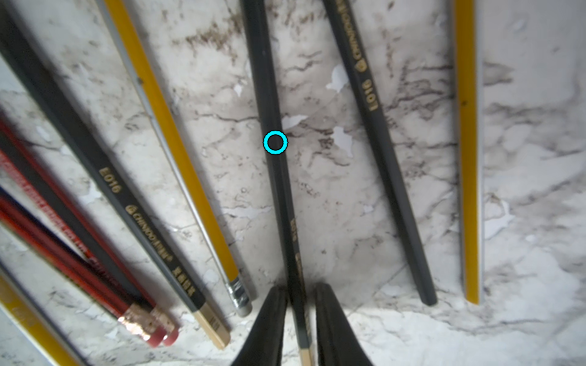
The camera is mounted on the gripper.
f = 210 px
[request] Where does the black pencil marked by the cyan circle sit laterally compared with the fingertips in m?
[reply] left 0.007
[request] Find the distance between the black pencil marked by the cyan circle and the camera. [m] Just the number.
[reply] 0.071
